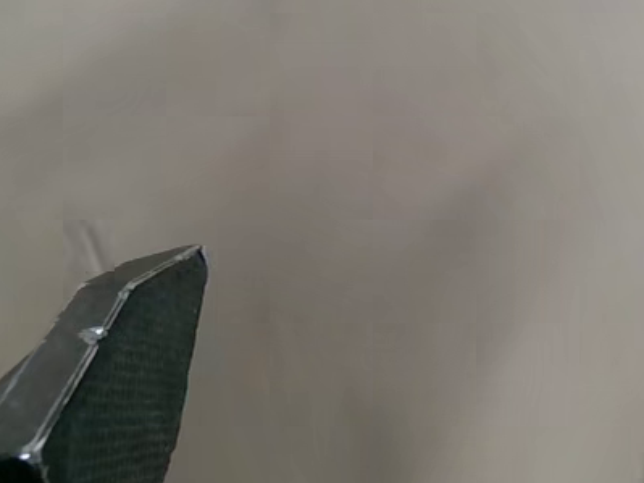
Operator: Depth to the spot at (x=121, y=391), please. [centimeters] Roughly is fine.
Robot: Estimated at 7 centimeters.
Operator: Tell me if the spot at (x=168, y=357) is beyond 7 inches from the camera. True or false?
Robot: False
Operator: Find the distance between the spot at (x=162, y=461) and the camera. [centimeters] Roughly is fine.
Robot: Depth: 8 centimeters.
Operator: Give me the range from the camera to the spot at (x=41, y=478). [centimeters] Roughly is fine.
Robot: I'd say 6 centimeters.
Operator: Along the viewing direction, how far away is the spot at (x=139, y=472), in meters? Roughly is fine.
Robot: Roughly 0.08 meters.
